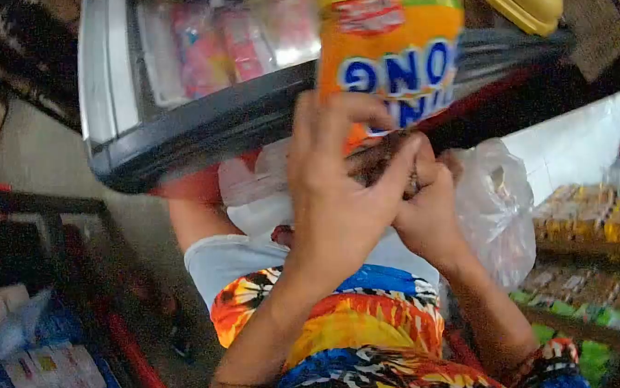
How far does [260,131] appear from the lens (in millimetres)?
187

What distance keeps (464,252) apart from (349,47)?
0.20 meters

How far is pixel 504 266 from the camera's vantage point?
0.47m

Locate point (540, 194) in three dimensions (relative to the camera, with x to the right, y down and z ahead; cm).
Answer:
(134.0, 2.2, 124.9)

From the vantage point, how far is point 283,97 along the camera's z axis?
18.2 centimetres

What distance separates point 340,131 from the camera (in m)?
0.14

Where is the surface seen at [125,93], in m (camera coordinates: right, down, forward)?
(-0.153, -0.082, 0.189)

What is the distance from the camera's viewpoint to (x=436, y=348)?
35.9 cm

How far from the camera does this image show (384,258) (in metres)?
0.44

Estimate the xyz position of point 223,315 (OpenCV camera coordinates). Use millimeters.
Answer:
(-136, 196, 413)

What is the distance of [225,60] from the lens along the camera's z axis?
1.078 ft

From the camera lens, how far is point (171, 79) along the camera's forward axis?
0.27 meters

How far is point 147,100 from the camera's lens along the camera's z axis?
21.0cm
